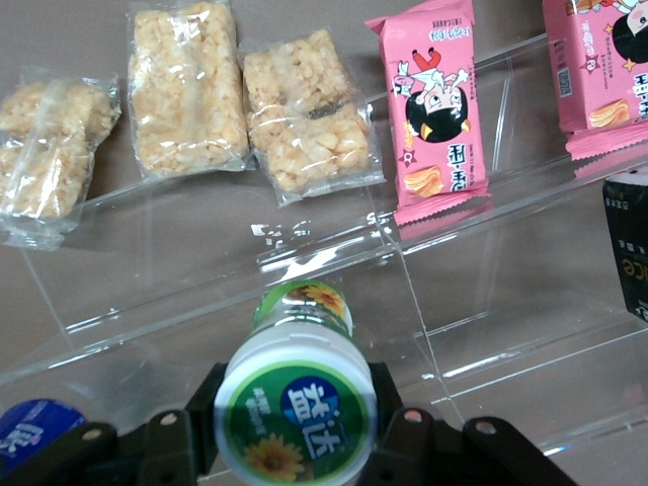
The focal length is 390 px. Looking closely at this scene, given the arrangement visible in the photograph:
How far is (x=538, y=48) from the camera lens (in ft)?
0.875

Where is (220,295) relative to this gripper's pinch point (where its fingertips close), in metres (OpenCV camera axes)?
(-0.071, -0.015, 0.135)

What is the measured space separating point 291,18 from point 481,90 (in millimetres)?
140

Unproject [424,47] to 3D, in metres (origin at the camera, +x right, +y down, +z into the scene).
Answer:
(0.051, -0.104, 0.205)

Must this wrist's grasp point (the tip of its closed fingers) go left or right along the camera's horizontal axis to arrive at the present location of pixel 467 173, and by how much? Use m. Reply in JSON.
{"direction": "right", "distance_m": 0.087}

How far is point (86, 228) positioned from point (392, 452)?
278mm

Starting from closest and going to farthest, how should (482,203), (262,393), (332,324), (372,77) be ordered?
(262,393)
(332,324)
(482,203)
(372,77)

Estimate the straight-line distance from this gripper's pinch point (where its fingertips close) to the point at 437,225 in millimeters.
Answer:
130

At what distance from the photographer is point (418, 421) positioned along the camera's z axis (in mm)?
102

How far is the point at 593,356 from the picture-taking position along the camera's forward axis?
12.01 inches

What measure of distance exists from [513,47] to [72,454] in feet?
0.978

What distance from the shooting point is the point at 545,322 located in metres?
0.300

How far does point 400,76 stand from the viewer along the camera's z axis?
8.18 inches

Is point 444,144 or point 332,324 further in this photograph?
point 444,144

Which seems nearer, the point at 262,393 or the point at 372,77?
the point at 262,393

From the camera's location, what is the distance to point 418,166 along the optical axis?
0.216 meters

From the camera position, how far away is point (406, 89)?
0.684ft

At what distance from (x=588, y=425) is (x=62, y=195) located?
16.62 inches

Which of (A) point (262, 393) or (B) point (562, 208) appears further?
(B) point (562, 208)

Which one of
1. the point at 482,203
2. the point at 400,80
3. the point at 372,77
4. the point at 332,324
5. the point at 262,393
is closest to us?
the point at 262,393

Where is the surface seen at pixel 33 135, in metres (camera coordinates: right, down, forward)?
(-0.181, -0.067, 0.237)

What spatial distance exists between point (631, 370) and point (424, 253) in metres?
0.195

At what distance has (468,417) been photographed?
0.312 metres

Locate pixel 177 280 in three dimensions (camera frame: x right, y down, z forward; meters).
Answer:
(-0.111, 0.028, 0.288)

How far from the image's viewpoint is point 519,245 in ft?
0.949

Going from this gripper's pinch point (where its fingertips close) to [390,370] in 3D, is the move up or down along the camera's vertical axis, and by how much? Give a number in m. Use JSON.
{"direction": "down", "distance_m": 0.045}
